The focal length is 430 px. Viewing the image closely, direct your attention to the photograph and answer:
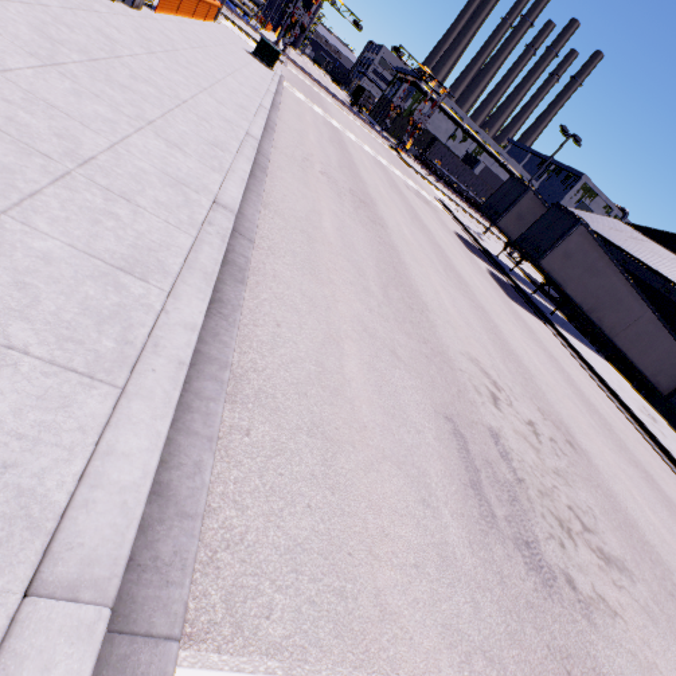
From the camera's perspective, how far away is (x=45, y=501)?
2.13 meters

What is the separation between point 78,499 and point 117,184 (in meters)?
3.65

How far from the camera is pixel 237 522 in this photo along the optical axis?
115 inches

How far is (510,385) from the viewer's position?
9.01 meters

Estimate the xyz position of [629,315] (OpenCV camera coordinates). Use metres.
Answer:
(16.15, -1.27, 22.53)

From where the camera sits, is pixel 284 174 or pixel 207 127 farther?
pixel 284 174

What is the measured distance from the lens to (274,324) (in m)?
5.07

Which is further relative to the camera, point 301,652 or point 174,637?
point 301,652

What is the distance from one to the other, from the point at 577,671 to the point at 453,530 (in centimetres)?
156

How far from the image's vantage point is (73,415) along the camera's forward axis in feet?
8.28

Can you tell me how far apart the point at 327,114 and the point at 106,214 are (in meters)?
30.1

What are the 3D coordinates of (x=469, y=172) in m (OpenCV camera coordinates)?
(19.68, -24.53, 62.10)

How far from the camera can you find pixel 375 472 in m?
4.15

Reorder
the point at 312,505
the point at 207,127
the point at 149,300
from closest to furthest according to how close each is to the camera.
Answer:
1. the point at 312,505
2. the point at 149,300
3. the point at 207,127

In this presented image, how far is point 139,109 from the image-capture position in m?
6.85

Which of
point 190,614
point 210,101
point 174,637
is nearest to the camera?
point 174,637

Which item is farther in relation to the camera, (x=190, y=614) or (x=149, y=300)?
(x=149, y=300)

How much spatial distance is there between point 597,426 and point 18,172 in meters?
12.7

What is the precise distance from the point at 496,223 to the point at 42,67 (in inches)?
896

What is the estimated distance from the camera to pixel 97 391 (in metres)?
2.73

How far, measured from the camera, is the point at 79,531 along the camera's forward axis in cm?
209

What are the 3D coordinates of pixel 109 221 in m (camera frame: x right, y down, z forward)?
(-2.09, -1.08, 4.14)

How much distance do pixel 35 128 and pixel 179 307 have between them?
2655mm
